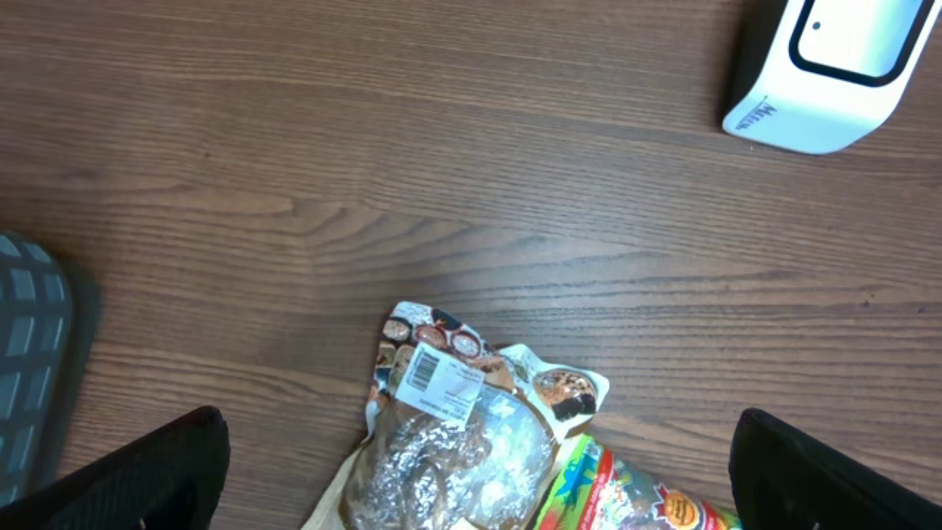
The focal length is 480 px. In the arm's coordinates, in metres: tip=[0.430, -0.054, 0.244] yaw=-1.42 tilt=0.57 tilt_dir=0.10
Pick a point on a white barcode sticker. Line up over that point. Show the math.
White barcode sticker: pixel (439, 387)
Where the gripper would land: (461, 354)
Error right in the picture ~ -0.014 m
Error up in the picture ~ -0.021 m
Picture right, in the arm's axes = (cos(yaw), sin(yaw)) = (cos(-1.42), sin(-1.42)) = (0.150, -0.989)
Picture up, in the arm's axes = (-sin(yaw), cos(yaw)) = (0.989, 0.150)
Move = error right * picture right + error up * picture up = -0.014 * (0.150, -0.989) + (-0.021) * (0.989, 0.150) = (-0.023, 0.011) m
Goal = tip + move = (0.430, -0.054) + (-0.023, 0.011) = (0.407, -0.043) m
Distance to move = sqrt((-0.023)**2 + 0.011**2) = 0.025 m
Lined up before the move (within 0.02 m)? 0.025 >= 0.02, so no
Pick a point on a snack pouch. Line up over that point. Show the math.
Snack pouch: pixel (482, 411)
Where the gripper would land: (461, 354)
Error right in the picture ~ 0.013 m
Error up in the picture ~ -0.035 m
Picture right, in the arm's axes = (cos(yaw), sin(yaw)) = (cos(-1.42), sin(-1.42)) = (0.150, -0.989)
Picture up, in the arm's axes = (-sin(yaw), cos(yaw)) = (0.989, 0.150)
Move = error right * picture right + error up * picture up = 0.013 * (0.150, -0.989) + (-0.035) * (0.989, 0.150) = (-0.033, -0.018) m
Goal = tip + move = (0.430, -0.054) + (-0.033, -0.018) = (0.397, -0.072) m
Distance to move = sqrt((-0.033)**2 + (-0.018)**2) = 0.038 m
Lined up before the move (within 0.02 m)? 0.038 >= 0.02, so no
